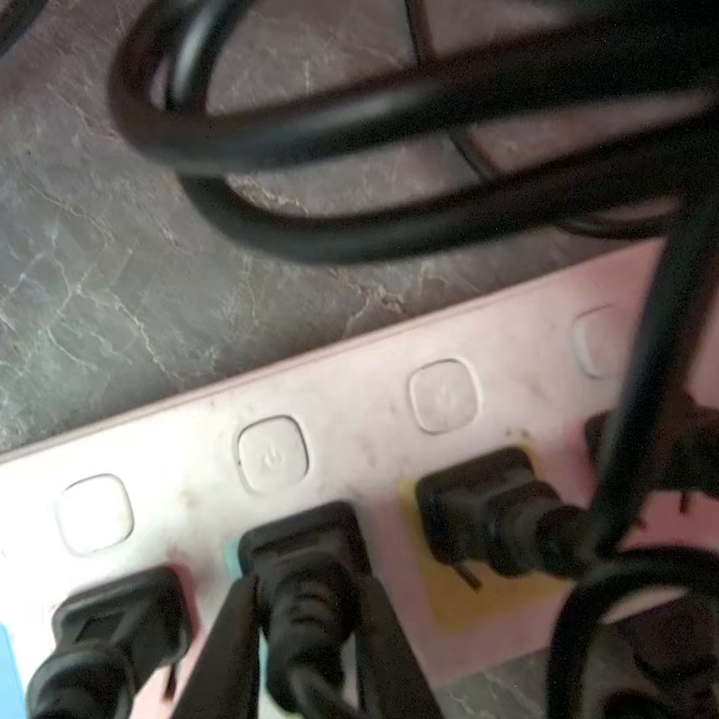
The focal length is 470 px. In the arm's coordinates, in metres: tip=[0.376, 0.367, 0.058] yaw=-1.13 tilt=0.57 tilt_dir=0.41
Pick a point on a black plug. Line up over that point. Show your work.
Black plug: pixel (305, 549)
Going straight down, the gripper lands at: (310, 611)
Offset right in the image ≈ -0.001 m
Offset up in the image ≈ 0.012 m
Image right, in the arm's axes = (cos(yaw), sin(yaw)) = (cos(-1.13), sin(-1.13)) = (0.427, -0.904)
Image up, in the arm's axes = (-sin(yaw), cos(yaw)) = (0.904, 0.427)
Move = offset right × image right + offset up × image up = -0.001 × (0.427, -0.904) + 0.012 × (0.904, 0.427) = (0.010, 0.006) m
New position = tip + move = (0.376, 0.367) + (0.010, 0.006) = (0.386, 0.373) m
Length of the move = √(0.010² + 0.006²) = 0.012 m
Lined up to begin with (within 0.02 m)? 0.012 < 0.02, so yes
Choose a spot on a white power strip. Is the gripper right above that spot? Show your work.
White power strip: pixel (299, 441)
Going straight down, the gripper lands at: (310, 611)
Offset right in the image ≈ -0.003 m
Offset up in the image ≈ 0.031 m
Image right, in the arm's axes = (cos(yaw), sin(yaw)) = (cos(-1.13), sin(-1.13)) = (0.427, -0.904)
Image up, in the arm's axes = (-sin(yaw), cos(yaw)) = (0.904, 0.427)
Move = offset right × image right + offset up × image up = -0.003 × (0.427, -0.904) + 0.031 × (0.904, 0.427) = (0.027, 0.016) m
New position = tip + move = (0.376, 0.367) + (0.027, 0.016) = (0.403, 0.383) m
Length of the move = √(0.027² + 0.016²) = 0.031 m
Lined up (within 0.02 m)? 0.031 ≥ 0.02, so no
